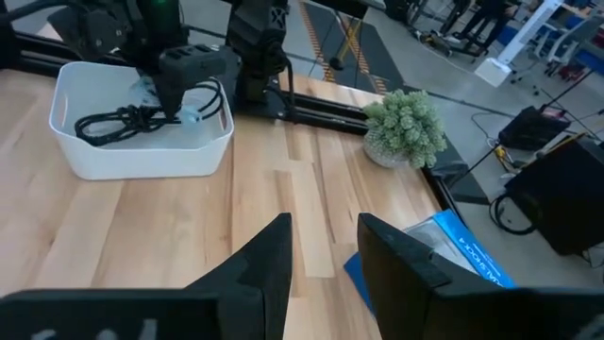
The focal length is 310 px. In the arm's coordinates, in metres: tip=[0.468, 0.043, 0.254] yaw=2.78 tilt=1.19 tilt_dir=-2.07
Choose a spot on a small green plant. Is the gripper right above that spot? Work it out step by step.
Small green plant: at (406, 132)
Spot straight below the gripper: below the picture
Offset right in the picture ≈ 0.224 m
Offset up in the picture ≈ 0.344 m
Picture right, in the arm's axes = (cos(yaw), sin(yaw)) = (cos(2.78), sin(2.78)) = (-0.935, 0.354)
Picture up, in the arm's axes = (-sin(yaw), cos(yaw)) = (-0.354, -0.935)
Move = offset right × picture right + offset up × picture up = 0.224 × (-0.935, 0.354) + 0.344 × (-0.354, -0.935) = (-0.331, -0.242) m
Goal = tip + move = (0.468, 0.043) + (-0.331, -0.242) = (0.137, -0.199) m
Length of the move = √((-0.331)² + (-0.242)²) = 0.410 m
Lined up (within 0.02 m)? 0.410 ≥ 0.02, so no
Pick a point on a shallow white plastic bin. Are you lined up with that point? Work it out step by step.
Shallow white plastic bin: at (176, 151)
Spot straight below the gripper: below the picture
Offset right in the picture ≈ -0.107 m
Offset up in the picture ≈ 0.220 m
Picture right, in the arm's axes = (cos(yaw), sin(yaw)) = (cos(2.78), sin(2.78)) = (-0.935, 0.354)
Picture up, in the arm's axes = (-sin(yaw), cos(yaw)) = (-0.354, -0.935)
Move = offset right × picture right + offset up × picture up = -0.107 × (-0.935, 0.354) + 0.220 × (-0.354, -0.935) = (0.022, -0.244) m
Goal = tip + move = (0.468, 0.043) + (0.022, -0.244) = (0.490, -0.201) m
Length of the move = √(0.022² + (-0.244)²) = 0.245 m
Lined up (within 0.02 m)? 0.245 ≥ 0.02, so no
